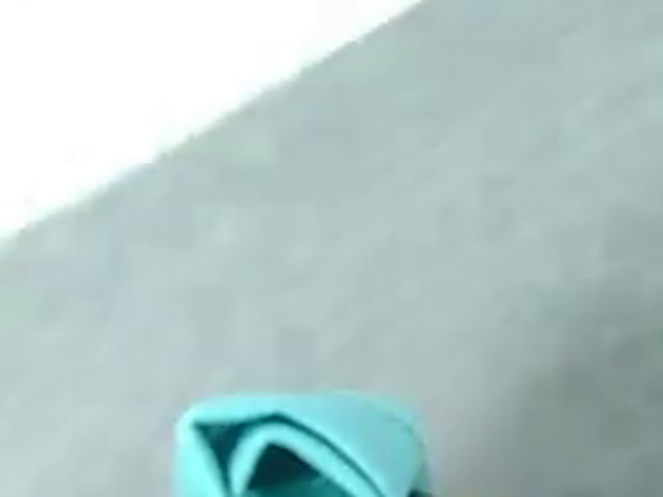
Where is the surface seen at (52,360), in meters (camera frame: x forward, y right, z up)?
(0.438, -0.103, -0.042)

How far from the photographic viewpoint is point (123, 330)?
43.2 cm

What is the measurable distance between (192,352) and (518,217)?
0.126 m

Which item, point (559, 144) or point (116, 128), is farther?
point (116, 128)

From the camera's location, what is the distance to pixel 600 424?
343 mm

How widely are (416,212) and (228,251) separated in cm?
7.4

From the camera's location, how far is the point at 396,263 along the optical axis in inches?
15.79

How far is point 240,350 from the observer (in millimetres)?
407

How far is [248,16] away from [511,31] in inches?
4.11

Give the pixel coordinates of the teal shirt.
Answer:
(304, 493)

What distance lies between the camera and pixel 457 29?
1.456ft

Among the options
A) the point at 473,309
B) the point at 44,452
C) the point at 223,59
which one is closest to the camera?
the point at 473,309

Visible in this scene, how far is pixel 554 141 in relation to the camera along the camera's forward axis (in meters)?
0.401

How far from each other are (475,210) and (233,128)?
11.4cm

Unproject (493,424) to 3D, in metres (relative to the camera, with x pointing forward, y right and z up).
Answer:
(0.357, 0.051, -0.055)

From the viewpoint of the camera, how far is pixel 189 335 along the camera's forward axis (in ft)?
1.376

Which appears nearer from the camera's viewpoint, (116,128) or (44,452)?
(44,452)

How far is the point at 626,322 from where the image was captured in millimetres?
357
